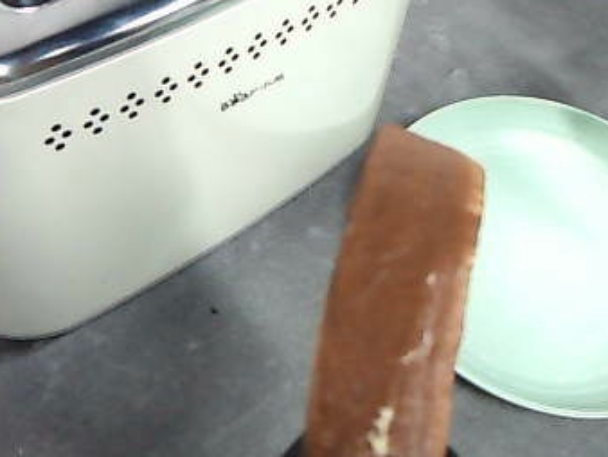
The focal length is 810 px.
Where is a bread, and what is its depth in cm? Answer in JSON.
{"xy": [394, 313], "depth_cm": 7.9}
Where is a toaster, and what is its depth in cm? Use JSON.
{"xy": [74, 74], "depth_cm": 24.9}
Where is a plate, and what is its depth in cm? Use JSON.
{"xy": [598, 313], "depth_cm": 44.5}
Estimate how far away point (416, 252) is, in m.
0.082
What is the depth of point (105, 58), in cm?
25.5
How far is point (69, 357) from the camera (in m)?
0.381
